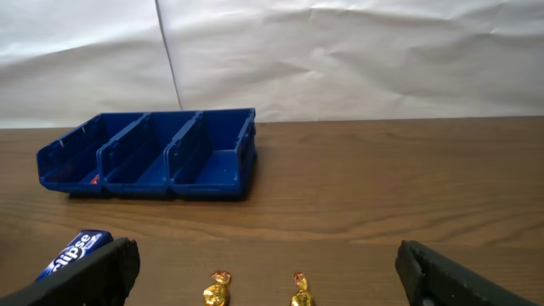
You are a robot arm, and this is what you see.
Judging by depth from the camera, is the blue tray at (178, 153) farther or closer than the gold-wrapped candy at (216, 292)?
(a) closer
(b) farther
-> (b)
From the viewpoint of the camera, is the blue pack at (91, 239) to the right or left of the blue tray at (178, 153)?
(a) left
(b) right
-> (a)
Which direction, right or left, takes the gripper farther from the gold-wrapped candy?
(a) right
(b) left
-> (a)
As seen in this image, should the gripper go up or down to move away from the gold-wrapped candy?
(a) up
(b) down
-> (a)
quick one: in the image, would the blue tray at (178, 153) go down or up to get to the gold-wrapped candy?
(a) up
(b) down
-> (b)
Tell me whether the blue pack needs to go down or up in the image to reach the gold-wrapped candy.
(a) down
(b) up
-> (a)
